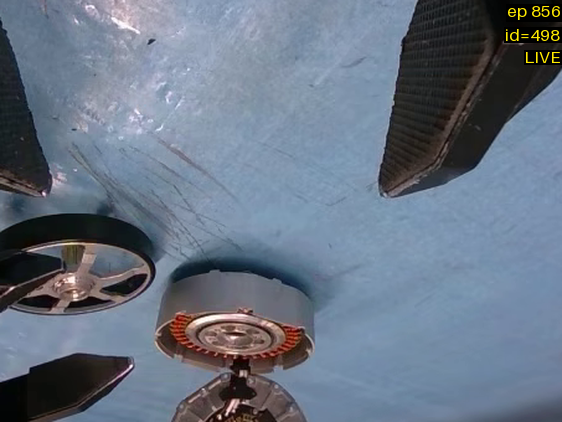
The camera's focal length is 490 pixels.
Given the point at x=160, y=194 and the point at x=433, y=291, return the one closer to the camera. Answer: point at x=160, y=194
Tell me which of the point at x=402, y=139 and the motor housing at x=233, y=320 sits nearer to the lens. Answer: point at x=402, y=139
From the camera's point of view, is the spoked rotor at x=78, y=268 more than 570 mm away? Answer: no
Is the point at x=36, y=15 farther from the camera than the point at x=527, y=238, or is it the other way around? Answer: point at x=527, y=238
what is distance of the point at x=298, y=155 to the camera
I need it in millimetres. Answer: 209
